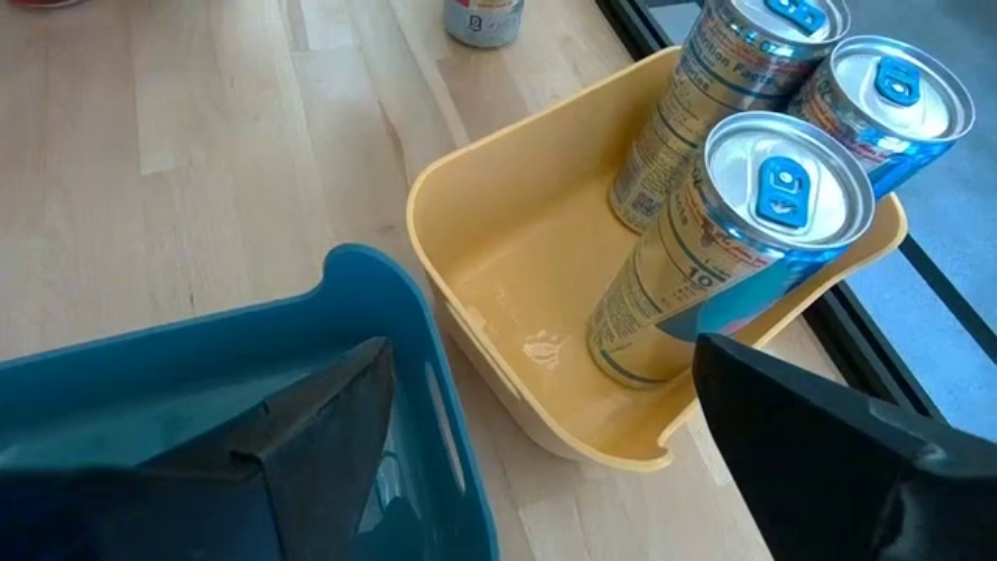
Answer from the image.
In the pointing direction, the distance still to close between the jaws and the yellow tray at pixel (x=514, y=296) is 155 millimetres.
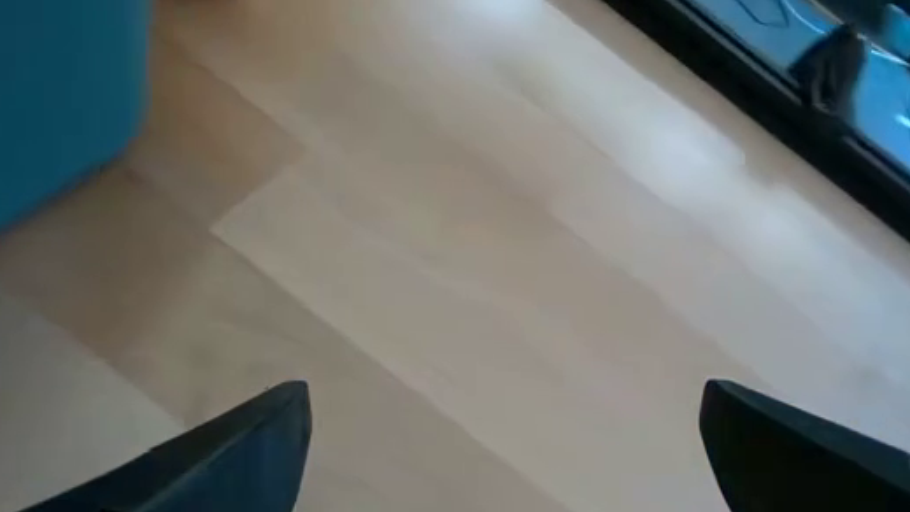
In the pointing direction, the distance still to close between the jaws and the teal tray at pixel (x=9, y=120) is 31 millimetres.
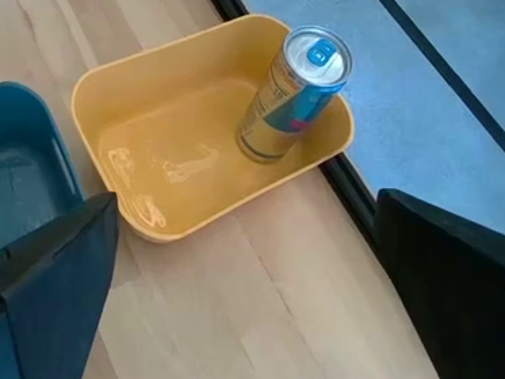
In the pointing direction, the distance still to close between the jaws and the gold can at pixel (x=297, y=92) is 212 millimetres.
